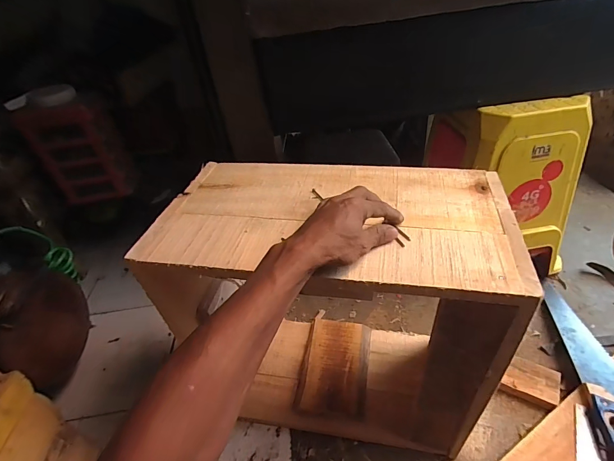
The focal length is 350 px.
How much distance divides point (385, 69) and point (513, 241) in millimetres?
410

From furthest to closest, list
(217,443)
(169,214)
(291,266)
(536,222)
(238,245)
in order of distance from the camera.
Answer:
(536,222) → (169,214) → (238,245) → (291,266) → (217,443)

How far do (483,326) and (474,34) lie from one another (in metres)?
0.544

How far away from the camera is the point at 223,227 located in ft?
1.578

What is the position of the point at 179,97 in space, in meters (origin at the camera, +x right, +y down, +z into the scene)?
(-0.437, -0.458, 1.209)

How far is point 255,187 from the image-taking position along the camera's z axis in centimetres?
54.8

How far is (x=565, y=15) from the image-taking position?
0.624 m

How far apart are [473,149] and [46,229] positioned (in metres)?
1.107

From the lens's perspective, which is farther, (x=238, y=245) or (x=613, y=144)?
(x=613, y=144)

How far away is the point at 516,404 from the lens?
70.3cm

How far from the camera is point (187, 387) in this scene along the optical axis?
0.262m

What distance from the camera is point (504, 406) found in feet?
2.298

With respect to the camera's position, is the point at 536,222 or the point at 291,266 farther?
the point at 536,222

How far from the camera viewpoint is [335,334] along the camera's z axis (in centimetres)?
83.1

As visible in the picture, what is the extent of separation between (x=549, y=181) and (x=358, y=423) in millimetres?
680

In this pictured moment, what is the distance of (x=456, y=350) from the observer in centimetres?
42.5

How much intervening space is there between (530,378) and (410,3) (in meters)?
0.766

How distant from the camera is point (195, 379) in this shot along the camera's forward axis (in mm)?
267

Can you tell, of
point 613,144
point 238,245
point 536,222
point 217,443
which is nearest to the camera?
point 217,443

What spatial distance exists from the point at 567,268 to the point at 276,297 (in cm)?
98.0

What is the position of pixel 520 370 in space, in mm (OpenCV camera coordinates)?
(456, 298, 720)

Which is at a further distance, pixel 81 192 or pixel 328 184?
pixel 81 192

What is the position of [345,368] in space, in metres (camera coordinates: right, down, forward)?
(0.086, 0.302, 0.764)
